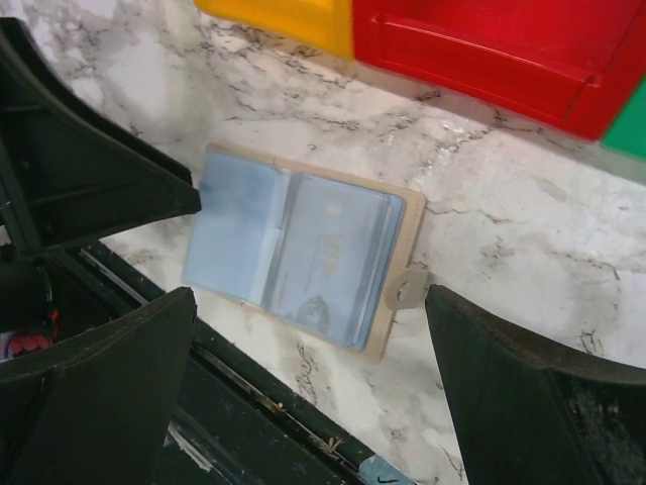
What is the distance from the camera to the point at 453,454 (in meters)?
0.222

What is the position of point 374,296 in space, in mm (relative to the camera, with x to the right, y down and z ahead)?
(28, 30, 230)

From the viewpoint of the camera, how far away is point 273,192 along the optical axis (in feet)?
0.851

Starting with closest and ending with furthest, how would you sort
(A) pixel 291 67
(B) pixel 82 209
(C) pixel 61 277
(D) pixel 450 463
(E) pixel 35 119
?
1. (E) pixel 35 119
2. (B) pixel 82 209
3. (D) pixel 450 463
4. (A) pixel 291 67
5. (C) pixel 61 277

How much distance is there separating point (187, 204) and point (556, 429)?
0.650 feet

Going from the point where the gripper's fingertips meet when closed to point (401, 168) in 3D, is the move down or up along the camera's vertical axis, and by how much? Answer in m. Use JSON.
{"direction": "up", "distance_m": 0.064}

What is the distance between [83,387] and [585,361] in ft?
0.326

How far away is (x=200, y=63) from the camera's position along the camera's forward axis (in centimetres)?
28.7

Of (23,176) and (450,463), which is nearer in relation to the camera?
(23,176)

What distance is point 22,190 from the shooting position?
0.554 ft

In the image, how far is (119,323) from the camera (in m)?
0.106

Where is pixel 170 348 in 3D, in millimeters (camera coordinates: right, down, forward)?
(-49, 32, 123)

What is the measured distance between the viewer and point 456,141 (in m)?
0.215

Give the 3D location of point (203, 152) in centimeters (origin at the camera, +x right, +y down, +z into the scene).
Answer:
(-9.0, -6.8, 28.9)

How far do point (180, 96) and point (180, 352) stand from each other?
229 mm

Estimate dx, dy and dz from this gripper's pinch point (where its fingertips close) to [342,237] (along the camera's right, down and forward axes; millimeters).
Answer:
(16, -24, 86)

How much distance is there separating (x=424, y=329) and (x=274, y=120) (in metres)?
0.163

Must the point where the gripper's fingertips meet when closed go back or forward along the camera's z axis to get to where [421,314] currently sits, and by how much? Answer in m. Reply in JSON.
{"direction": "forward", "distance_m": 0.078}

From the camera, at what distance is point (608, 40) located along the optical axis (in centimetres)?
18.1

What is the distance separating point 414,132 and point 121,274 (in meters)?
0.264

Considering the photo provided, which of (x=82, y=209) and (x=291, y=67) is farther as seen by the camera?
(x=291, y=67)

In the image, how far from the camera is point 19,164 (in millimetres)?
170

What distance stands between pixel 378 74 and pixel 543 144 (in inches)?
3.91

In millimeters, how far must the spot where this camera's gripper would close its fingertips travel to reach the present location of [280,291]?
110

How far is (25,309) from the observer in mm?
339

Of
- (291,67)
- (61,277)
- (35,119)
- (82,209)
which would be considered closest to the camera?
(35,119)

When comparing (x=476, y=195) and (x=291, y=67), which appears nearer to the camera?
(x=476, y=195)
